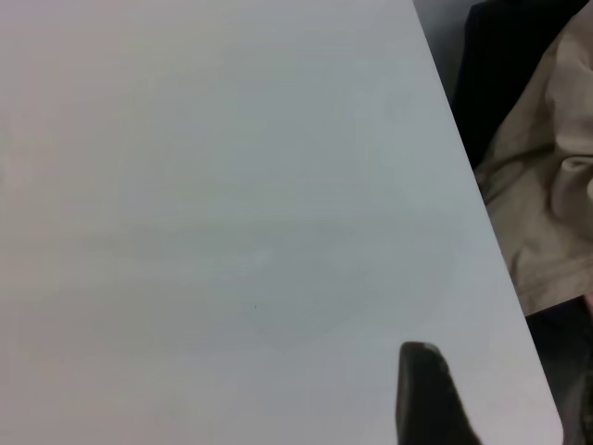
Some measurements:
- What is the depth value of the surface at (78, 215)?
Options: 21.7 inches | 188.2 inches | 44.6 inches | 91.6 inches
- 21.7 inches
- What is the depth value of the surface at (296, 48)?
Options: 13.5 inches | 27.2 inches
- 27.2 inches
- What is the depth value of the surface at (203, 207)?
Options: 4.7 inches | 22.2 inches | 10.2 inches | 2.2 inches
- 22.2 inches
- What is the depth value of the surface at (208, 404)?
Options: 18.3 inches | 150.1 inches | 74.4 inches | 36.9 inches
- 18.3 inches
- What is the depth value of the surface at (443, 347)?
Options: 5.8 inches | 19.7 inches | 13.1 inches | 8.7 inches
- 19.7 inches
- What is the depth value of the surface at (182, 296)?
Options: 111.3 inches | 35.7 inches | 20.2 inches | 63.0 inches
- 20.2 inches
